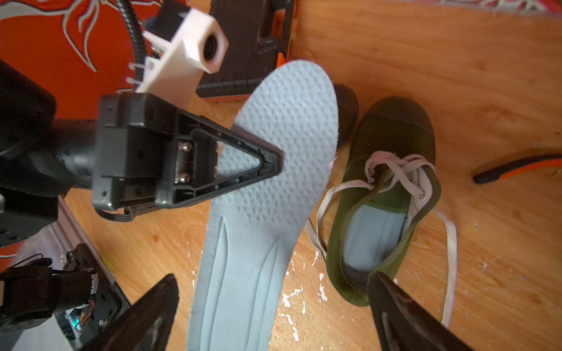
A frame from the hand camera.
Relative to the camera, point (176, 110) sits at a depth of 0.147 meters.
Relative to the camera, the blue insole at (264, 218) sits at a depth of 0.156 meters.
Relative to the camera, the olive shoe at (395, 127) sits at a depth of 0.262 meters.
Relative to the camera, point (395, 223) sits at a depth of 0.248 meters.
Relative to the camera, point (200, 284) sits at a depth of 0.166 meters.
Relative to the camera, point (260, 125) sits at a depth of 0.156 meters.
